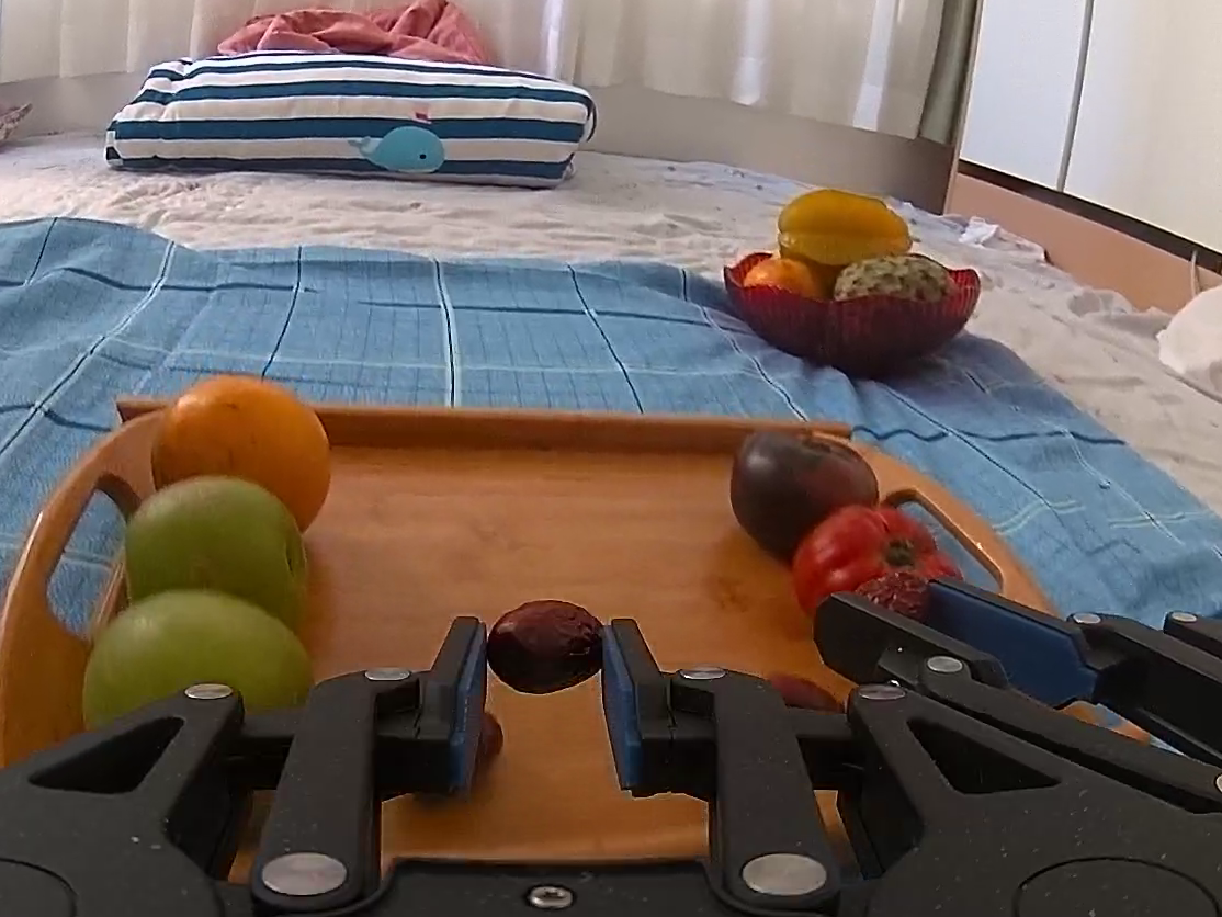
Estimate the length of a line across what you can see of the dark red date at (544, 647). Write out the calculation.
True size ≈ 1.8 cm
Endpoints: (544, 600), (544, 694)
Size in the image = 694 - 600 = 94 px
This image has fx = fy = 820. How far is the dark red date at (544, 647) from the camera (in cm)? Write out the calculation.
Distance = focal length * true size / size in the image = 820 * 1.8 / 94 = 15.7 cm
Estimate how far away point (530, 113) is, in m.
1.091
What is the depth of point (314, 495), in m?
0.279
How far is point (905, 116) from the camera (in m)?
1.691
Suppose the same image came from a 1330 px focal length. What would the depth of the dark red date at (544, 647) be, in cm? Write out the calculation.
Distance = focal length * true size / size in the image = 1330 * 1.8 / 94 = 25.5 cm
